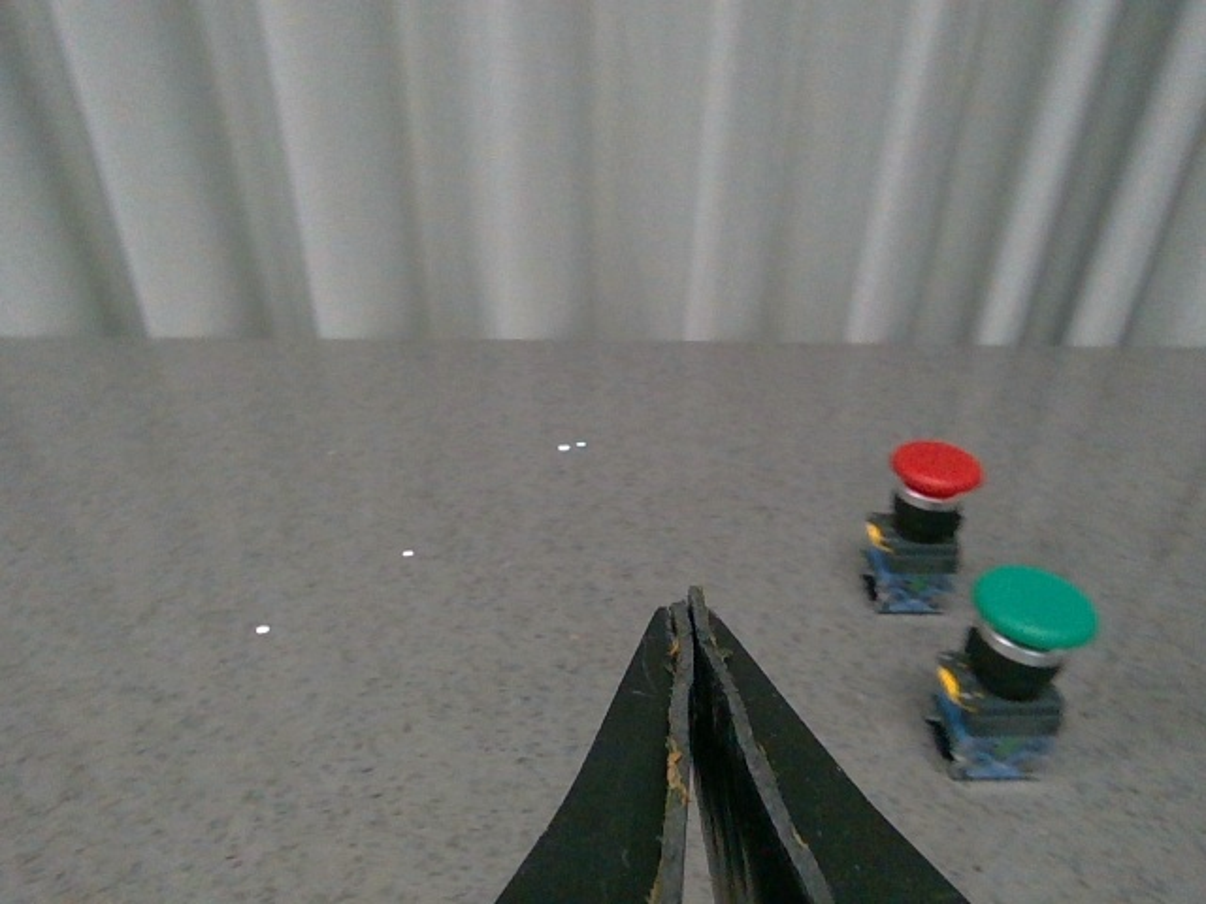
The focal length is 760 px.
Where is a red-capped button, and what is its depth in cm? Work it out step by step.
Pixel: (935, 469)
Opposite edges: (894, 469), (980, 469)
Size in the image = 980 - 894 = 86 px
Real size ≈ 3.7 cm
Distance from the camera = focal length × real size / size in the image = 760 × 3.7 / 86 = 32.7 cm
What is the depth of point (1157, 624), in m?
0.347
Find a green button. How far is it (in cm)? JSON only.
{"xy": [1031, 607], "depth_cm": 24.7}
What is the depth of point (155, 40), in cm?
54.8
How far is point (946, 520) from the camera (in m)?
0.326
